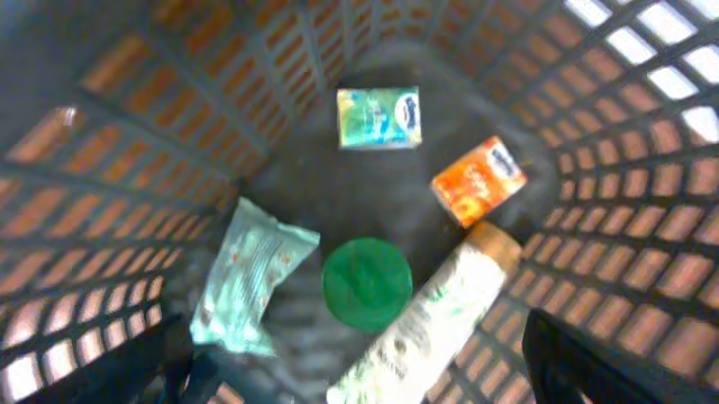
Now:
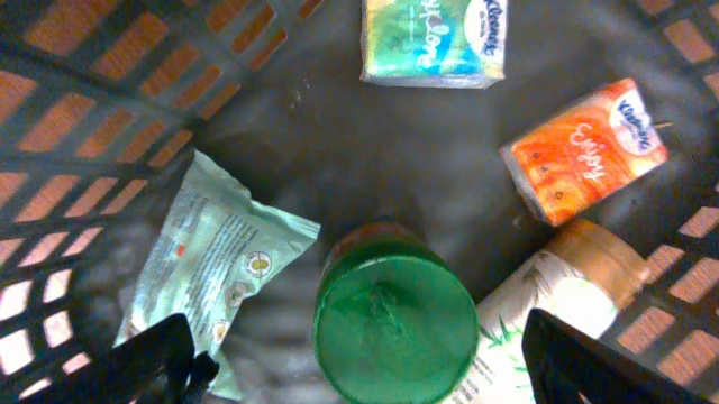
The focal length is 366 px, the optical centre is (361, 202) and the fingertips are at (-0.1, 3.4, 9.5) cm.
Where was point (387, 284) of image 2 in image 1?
[359, 258]
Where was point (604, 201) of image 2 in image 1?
[500, 211]
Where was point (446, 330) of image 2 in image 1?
[393, 279]
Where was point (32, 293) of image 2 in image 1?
[145, 291]
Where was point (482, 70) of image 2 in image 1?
[409, 138]
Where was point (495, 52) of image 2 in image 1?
[415, 127]
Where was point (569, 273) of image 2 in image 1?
[473, 252]
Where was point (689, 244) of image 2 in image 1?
[545, 231]
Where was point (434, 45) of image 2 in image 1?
[378, 126]
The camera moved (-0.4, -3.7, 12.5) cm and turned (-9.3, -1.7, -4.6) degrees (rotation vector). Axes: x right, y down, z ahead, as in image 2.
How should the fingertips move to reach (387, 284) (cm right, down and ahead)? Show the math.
In image 1: (359, 258)
Lens distortion: small
With the camera's turn undone = (359, 258) rotated by (9.3, 1.7, 4.6) degrees = (368, 198)
Parallax in y = 198 - 284 = -86 px
Pixels from centre = 198 - 202 = -4 px
Depth = (focal length × move down - pixels from centre × move ahead) / parallax = (366 × (-3.7) - (-4) × 12.5) / (-86) = (-1354.2 - (-50)) / (-86) = -1304.2 / (-86) = 15.2 cm
Right of the camera = (x - centre x) × depth / focal length = (387 - 361) × 15.2 / 366 = 1.1 cm
Down from the camera = (y - centre y) × depth / focal length = (284 - 202) × 15.2 / 366 = 3.4 cm
From the fingertips = (right, down, depth) - fingertips = (1.1, 3.4, 15.2) - (-0.1, 3.4, 9.5) = (1.2, 0.0, 5.7) cm
If I closed now, would that point be between the fingertips? no
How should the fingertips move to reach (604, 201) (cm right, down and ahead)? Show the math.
In image 1: (500, 211)
Lens distortion: small
With the camera's turn undone = (500, 211) rotated by (9.3, 1.7, 4.6) degrees = (515, 163)
Parallax in x = 515 - 604 = -89 px
Pixels from centre = 515 - 361 = 154 px
Depth = (focal length × move right - pixels from centre × move ahead) / parallax = (366 × (-0.4) - 154 × 12.5) / (-89) = (-146.4 - 1925) / (-89) = -2071.4 / (-89) = 23.3 cm
Right of the camera ≈ 15.7 cm
Down from the camera ≈ -0.1 cm
From the fingertips = (right, down, depth) - fingertips = (15.7, -0.1, 23.3) - (-0.1, 3.4, 9.5) = (15.8, -3.5, 13.8) cm
If I closed now, would that point be between the fingertips? no
